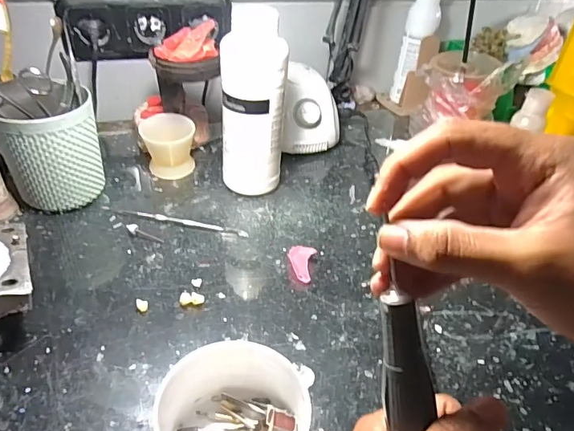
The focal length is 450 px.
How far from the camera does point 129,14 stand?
595 mm

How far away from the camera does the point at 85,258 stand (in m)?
0.43

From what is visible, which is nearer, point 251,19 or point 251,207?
point 251,19

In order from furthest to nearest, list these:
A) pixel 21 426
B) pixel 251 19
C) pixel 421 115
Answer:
pixel 421 115
pixel 251 19
pixel 21 426

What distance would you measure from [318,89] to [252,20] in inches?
7.41

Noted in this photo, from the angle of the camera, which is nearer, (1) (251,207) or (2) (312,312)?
(2) (312,312)

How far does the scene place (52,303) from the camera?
0.39 meters

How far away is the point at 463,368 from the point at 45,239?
1.333 ft

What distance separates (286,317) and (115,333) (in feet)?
0.47

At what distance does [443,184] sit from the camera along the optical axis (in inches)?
8.50

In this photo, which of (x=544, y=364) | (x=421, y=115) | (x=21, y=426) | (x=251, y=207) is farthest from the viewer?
(x=421, y=115)

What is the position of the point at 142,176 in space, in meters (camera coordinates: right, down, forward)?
(-0.174, -0.046, 0.547)

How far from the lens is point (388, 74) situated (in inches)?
30.53

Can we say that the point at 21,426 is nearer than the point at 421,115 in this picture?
Yes

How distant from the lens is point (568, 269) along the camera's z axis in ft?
0.55

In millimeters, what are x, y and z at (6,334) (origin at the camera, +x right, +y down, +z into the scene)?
(-228, 97, 360)

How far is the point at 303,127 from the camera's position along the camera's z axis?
23.57 inches

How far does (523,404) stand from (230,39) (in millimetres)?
409

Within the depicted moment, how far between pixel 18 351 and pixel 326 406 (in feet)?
0.80

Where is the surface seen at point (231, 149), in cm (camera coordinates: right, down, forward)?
(-6.2, -7.2, 51.1)

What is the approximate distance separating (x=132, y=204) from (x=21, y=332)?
0.603 ft

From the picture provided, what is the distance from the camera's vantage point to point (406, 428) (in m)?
0.22

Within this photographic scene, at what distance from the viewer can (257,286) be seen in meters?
0.42
